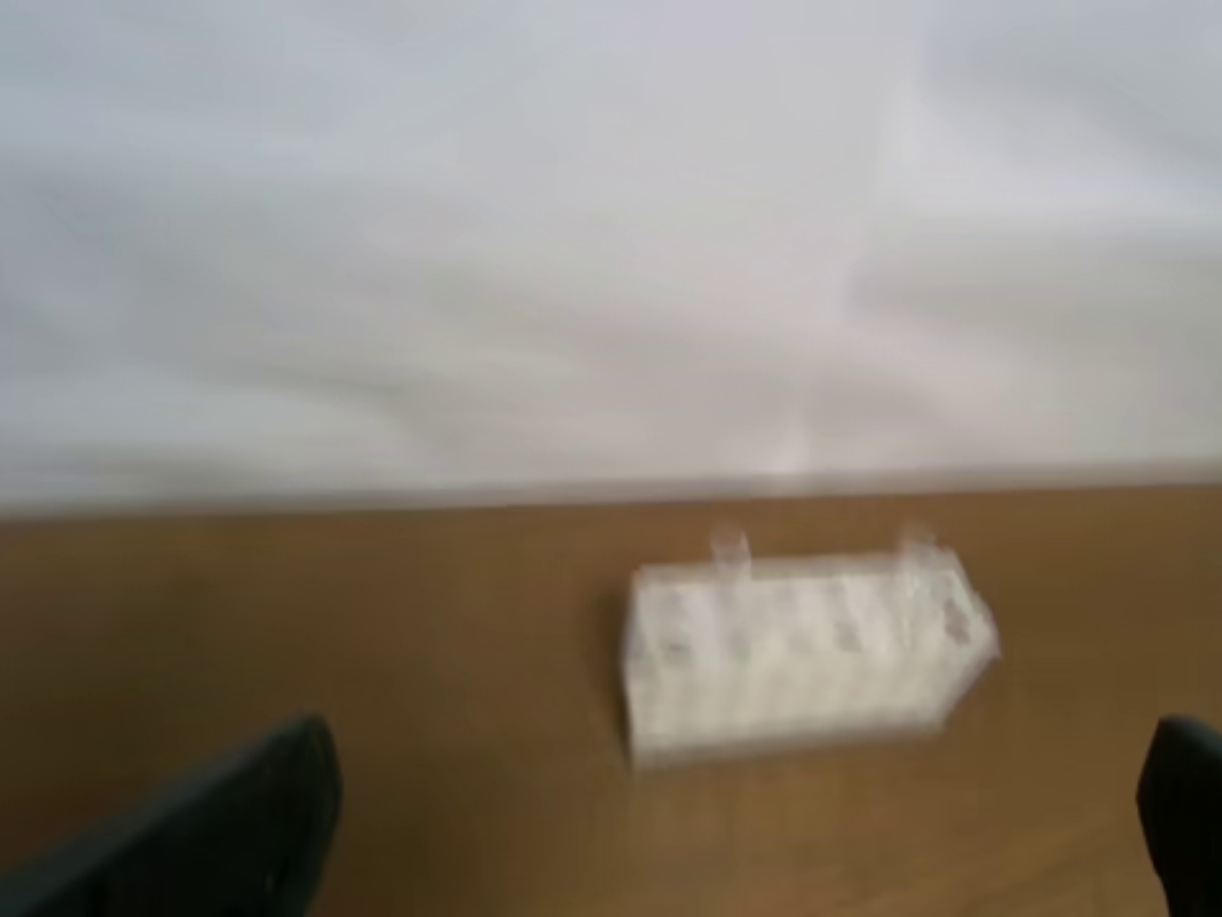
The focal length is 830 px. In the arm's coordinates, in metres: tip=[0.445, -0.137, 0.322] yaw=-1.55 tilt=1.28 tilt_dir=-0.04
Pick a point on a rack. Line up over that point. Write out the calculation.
Rack: at (798, 655)
Spot straight below the gripper: below the image
Gap right in the image ≈ 0.064 m
Gap up in the image ≈ 0.173 m
Image right, in the arm's axes = (cos(yaw), sin(yaw)) = (cos(-1.55), sin(-1.55)) = (0.021, -1.000)
Image up, in the arm's axes = (-sin(yaw), cos(yaw)) = (1.000, 0.021)
Move = gap right · image right + gap up · image up = 0.064 · (0.021, -1.000) + 0.173 · (1.000, 0.021) = (0.174, -0.060) m
Goal = tip + move = (0.445, -0.137) + (0.174, -0.060) = (0.619, -0.197) m
Length of the move = √(0.174² + (-0.060)²) = 0.184 m
Lined up already (within 0.02 m)? 0.184 ≥ 0.02, so no
